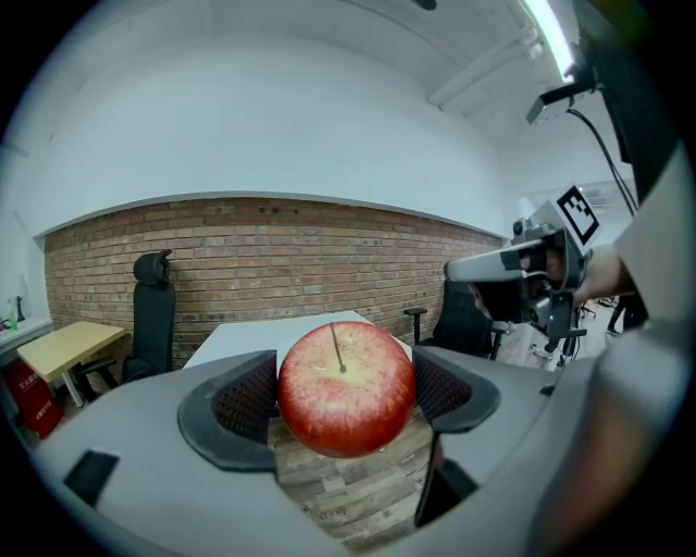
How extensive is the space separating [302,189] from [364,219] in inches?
17.60

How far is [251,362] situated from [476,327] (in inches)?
56.74

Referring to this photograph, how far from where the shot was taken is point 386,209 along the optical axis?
3.329 feet

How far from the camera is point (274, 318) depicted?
0.86 m

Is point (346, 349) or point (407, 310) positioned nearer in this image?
point (346, 349)

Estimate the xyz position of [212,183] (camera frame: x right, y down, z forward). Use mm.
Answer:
(-620, -433, 571)

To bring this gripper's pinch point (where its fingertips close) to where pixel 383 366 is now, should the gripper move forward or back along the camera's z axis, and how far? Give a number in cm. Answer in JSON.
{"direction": "back", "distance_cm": 4.1}

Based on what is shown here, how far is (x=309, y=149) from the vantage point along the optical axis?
0.73 meters

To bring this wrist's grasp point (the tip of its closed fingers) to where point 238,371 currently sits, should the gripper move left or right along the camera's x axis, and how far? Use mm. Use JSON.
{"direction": "left", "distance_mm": 51}

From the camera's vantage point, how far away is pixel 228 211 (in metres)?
0.72

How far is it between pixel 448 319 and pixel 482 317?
0.871 feet

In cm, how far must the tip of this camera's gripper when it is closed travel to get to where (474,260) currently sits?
14.6

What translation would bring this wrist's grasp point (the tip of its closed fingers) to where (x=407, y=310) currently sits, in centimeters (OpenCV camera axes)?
(41.1, 18.3, 97.5)

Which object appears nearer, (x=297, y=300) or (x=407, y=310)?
(x=297, y=300)

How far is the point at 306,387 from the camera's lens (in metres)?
0.06

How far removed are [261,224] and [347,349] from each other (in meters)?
0.92

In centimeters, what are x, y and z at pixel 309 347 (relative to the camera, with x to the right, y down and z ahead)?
(-1.9, 3.6, 7.8)

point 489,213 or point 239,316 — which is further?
point 489,213

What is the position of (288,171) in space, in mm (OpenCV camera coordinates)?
(-286, -521, 704)

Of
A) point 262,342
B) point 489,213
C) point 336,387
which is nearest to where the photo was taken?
point 336,387

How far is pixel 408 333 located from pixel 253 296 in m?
1.16

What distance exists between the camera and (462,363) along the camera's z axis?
53 mm

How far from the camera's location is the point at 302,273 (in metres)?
0.91

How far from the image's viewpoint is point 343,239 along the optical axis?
989 mm

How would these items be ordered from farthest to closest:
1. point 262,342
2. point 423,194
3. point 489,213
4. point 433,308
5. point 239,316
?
point 489,213, point 433,308, point 423,194, point 239,316, point 262,342

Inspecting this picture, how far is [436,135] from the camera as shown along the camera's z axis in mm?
1060

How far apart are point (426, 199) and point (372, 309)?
890 mm
